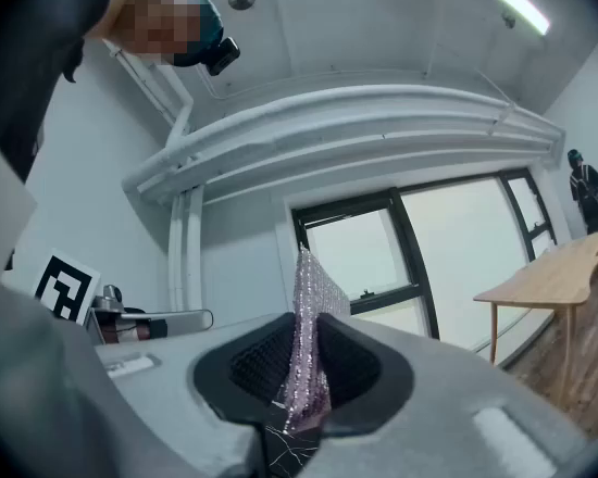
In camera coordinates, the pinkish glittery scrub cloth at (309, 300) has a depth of 11 cm.
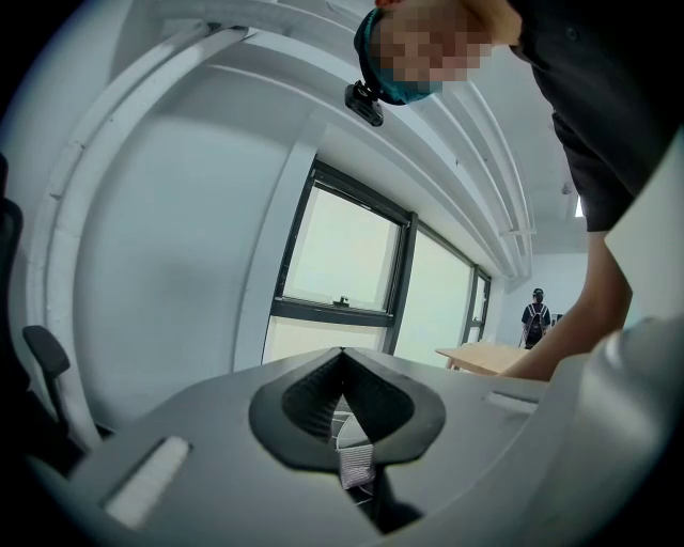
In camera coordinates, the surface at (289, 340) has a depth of 89 cm.
